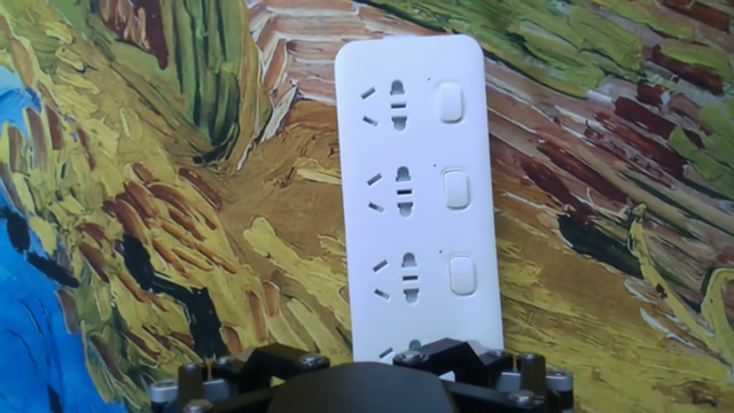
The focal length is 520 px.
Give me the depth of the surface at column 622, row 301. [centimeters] 28.1 cm
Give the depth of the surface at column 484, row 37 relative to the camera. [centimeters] 27.9 cm
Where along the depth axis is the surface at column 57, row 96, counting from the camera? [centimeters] 27.1 cm
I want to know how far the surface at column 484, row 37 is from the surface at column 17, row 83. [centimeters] 24.7 cm
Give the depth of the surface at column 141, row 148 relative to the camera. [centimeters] 27.3 cm
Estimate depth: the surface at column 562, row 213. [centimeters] 28.1 cm
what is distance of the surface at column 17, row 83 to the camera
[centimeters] 27.0 cm
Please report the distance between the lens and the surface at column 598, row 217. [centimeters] 28.1 cm
